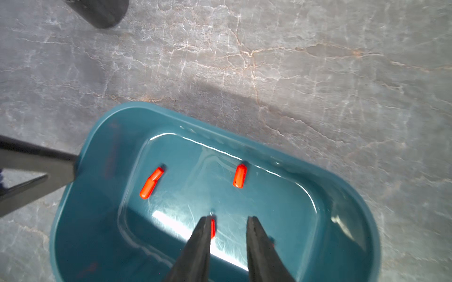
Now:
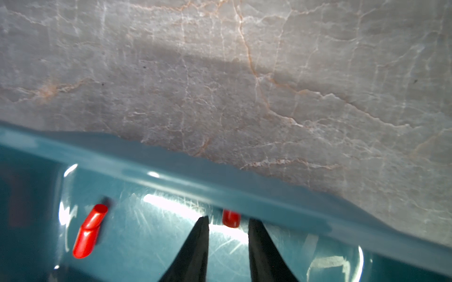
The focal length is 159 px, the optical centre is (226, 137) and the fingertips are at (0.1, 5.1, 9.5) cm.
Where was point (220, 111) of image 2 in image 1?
[238, 122]
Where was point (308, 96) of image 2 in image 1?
[287, 120]
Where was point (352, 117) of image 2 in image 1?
[311, 134]
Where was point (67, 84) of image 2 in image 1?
[155, 98]
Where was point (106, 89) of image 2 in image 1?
[176, 103]
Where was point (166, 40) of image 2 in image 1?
[214, 83]
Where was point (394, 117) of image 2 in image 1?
[334, 136]
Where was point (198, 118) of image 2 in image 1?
[225, 124]
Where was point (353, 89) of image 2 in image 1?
[311, 119]
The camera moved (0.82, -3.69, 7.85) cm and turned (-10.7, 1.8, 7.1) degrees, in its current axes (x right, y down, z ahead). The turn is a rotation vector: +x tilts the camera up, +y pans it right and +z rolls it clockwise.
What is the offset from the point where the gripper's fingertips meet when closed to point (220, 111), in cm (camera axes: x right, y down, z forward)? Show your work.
Same point in image 1: (238, 122)
Lens distortion: small
Corrected for the turn = (238, 122) rotated by (10.7, -1.8, -7.1) degrees = (229, 90)
Shift in y = 90 - 111 = -21 px
Pixels from centre = 90 - 137 = -47 px
Depth = (focal length * move down - pixels from centre * move ahead) / shift = (159 * (-3.69) - (-47) * 7.85) / (-21) = (-586.71 - (-368.95)) / (-21) = -217.76 / (-21) = 10.4 cm
Right of the camera = (x - centre x) * depth / focal length = (220 - 226) * 10.4 / 159 = -0.4 cm
Down from the camera = (y - centre y) * depth / focal length = (111 - 137) * 10.4 / 159 = -1.7 cm
From the fingertips = (right, down, depth) - fingertips = (-0.4, -1.7, 10.4) - (0.1, 5.1, 9.5) = (-0.5, -6.8, 0.9) cm
If I closed now, would that point be between the fingertips? no
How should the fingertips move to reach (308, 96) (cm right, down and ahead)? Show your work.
Same point in image 1: (287, 120)
Lens distortion: small
Corrected for the turn = (287, 120) rotated by (10.7, -1.8, -7.1) degrees = (279, 82)
Shift in x = 279 - 308 = -29 px
Pixels from centre = 279 - 226 = 53 px
Depth = (focal length * move right - pixels from centre * move ahead) / shift = (159 * 0.82 - 53 * 7.85) / (-29) = (130.38 - 416.05) / (-29) = -285.67 / (-29) = 9.9 cm
Right of the camera = (x - centre x) * depth / focal length = (308 - 226) * 9.9 / 159 = 5.1 cm
Down from the camera = (y - centre y) * depth / focal length = (96 - 137) * 9.9 / 159 = -2.6 cm
From the fingertips = (right, down, depth) - fingertips = (5.1, -2.6, 9.9) - (0.1, 5.1, 9.5) = (5.0, -7.7, 0.4) cm
If I closed now, would that point be between the fingertips? no
